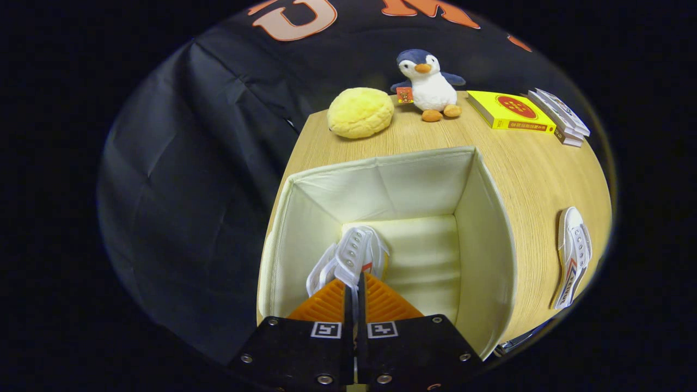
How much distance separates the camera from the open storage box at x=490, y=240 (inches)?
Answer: Its depth is about 4.6 inches.
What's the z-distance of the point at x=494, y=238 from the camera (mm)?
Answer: Roughly 110 millimetres.
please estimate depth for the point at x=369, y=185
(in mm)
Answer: It's 182 millimetres away.
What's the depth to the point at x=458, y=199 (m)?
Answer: Around 0.200 metres.
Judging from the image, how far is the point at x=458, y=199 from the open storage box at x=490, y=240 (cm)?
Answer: roughly 9.4 centimetres
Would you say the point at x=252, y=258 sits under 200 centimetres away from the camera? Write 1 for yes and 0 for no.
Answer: 1
